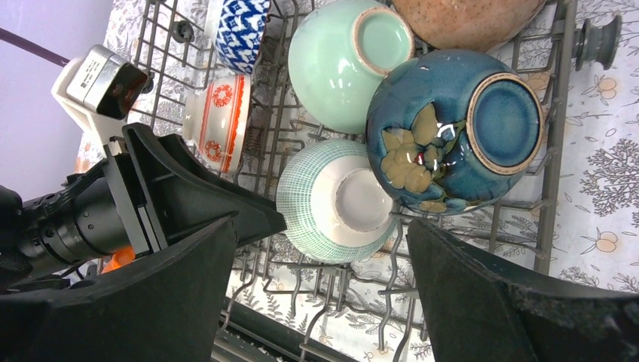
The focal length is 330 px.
What is the distance between the spot at pixel (36, 69) and the spot at pixel (209, 188), measured point to point, in inches? 25.8
is the spot at pixel (603, 110) closer than 5.9 inches to the camera no
The spot at pixel (276, 109) is how far from the camera, in inches? 16.0
which one is more distant the spot at pixel (405, 99) or the spot at pixel (359, 156) spot at pixel (359, 156)
